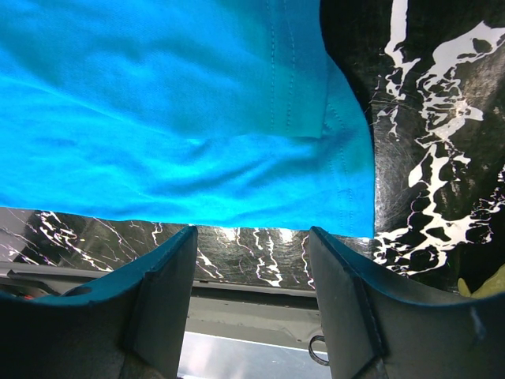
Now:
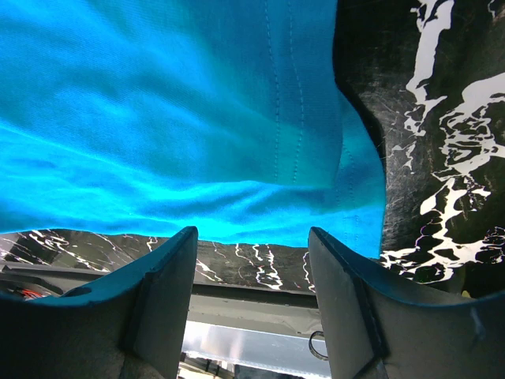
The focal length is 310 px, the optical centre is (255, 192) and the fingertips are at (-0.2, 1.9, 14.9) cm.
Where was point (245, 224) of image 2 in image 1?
[246, 201]
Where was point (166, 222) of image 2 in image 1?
[171, 203]
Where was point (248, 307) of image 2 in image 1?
[248, 311]
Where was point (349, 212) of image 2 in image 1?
[343, 183]
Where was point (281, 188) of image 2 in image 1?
[279, 160]
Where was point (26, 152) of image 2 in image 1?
[50, 131]
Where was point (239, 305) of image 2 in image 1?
[239, 309]
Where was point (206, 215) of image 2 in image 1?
[210, 191]
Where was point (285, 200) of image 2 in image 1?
[283, 170]
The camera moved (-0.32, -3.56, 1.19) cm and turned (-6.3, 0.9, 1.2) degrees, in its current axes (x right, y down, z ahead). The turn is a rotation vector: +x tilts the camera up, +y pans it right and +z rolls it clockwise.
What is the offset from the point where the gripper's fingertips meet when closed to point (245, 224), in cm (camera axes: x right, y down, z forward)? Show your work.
In image 1: (246, 201)
Lens distortion: small
With the camera's turn undone = (246, 201) rotated by (6.3, -0.9, -1.2) degrees = (241, 167)
Shift in y = 167 − 224 = -57 px
Pixels from centre = 167 − 192 = -25 px
Depth = (focal length × move down − pixels from centre × move ahead) / shift = (310 × (-3.56) − (-25) × 1.19) / (-57) = (-1103.6 − (-29.75)) / (-57) = -1073.85 / (-57) = 18.8 cm
Right of the camera = (x − centre x) × depth / focal length = (245 − 255) × 18.8 / 310 = -0.6 cm
Down from the camera = (y − centre y) × depth / focal length = (224 − 192) × 18.8 / 310 = 1.9 cm
Offset = (right, down, depth) − fingertips = (-0.6, 1.9, 18.8) − (-0.2, 1.9, 14.9) = (-0.4, 0.0, 3.9) cm
Between the fingers? no
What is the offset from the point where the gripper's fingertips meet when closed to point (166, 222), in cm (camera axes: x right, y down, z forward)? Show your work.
In image 1: (171, 203)
Lens distortion: small
With the camera's turn undone = (171, 203) rotated by (6.3, -0.9, -1.2) degrees = (165, 171)
Shift in y = 171 − 222 = -51 px
Pixels from centre = 171 − 192 = -21 px
Depth = (focal length × move down − pixels from centre × move ahead) / shift = (310 × (-3.56) − (-21) × 1.19) / (-51) = (-1103.6 − (-24.99)) / (-51) = -1078.61 / (-51) = 21.1 cm
Right of the camera = (x − centre x) × depth / focal length = (166 − 255) × 21.1 / 310 = -6.1 cm
Down from the camera = (y − centre y) × depth / focal length = (222 − 192) × 21.1 / 310 = 2.0 cm
Offset = (right, down, depth) − fingertips = (-6.1, 2.0, 21.1) − (-0.2, 1.9, 14.9) = (-5.9, 0.1, 6.2) cm
Between the fingers? no
